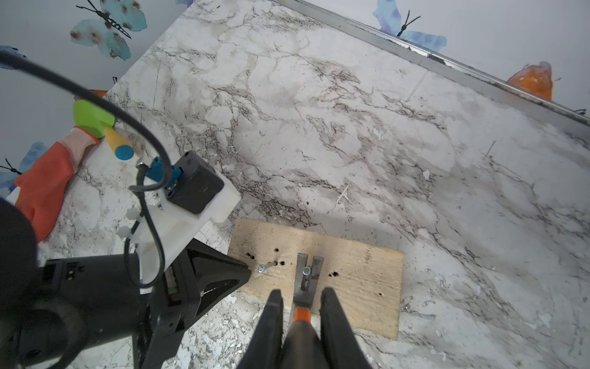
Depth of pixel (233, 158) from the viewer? 0.337m.
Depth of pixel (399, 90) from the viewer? 0.321m.
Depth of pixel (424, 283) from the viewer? 0.244m.
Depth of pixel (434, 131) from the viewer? 0.294m.
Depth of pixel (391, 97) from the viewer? 0.320m.
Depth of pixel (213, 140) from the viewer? 0.355m.
